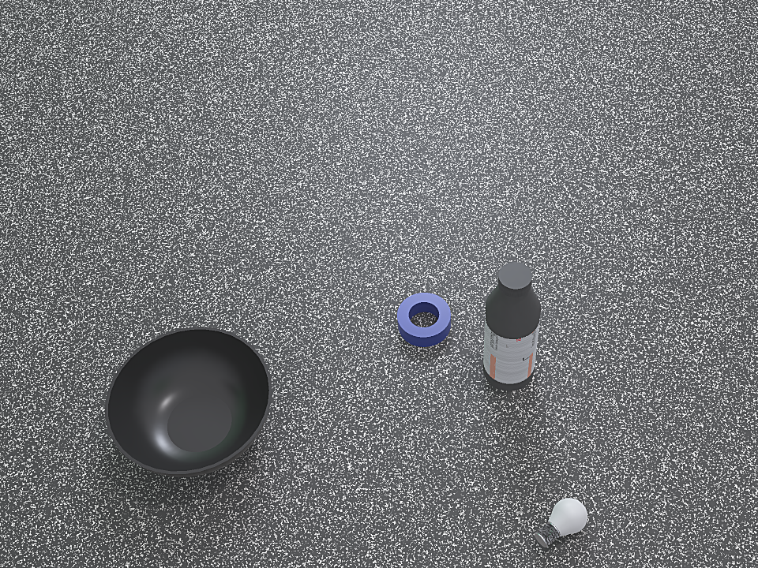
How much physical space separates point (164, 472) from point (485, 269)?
40.9 centimetres

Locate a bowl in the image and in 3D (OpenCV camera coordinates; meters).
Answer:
[189,401], at (-0.194, 0.120, 1.080)

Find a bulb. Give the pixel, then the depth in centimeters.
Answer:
(563, 521), 95.6 centimeters

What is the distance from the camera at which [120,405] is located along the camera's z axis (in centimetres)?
104.3

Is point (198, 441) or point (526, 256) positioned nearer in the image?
point (198, 441)

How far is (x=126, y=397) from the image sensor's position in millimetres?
1053

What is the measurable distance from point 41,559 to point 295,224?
45.1 centimetres

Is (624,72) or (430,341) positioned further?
(624,72)

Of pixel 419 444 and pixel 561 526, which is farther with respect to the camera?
pixel 419 444

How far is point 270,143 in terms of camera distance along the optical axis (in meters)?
1.29

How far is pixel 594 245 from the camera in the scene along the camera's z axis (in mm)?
1167

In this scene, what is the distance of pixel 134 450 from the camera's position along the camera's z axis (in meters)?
1.02

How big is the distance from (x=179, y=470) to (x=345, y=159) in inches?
17.22

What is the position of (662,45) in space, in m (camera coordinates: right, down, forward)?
(0.359, -0.303, 1.343)

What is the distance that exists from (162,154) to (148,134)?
4.0cm

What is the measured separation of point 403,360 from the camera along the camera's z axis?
1.10 meters

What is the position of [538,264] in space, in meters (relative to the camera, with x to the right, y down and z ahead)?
(0.175, -0.021, 1.157)

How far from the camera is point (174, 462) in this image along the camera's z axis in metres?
1.03

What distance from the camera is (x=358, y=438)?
1048 mm
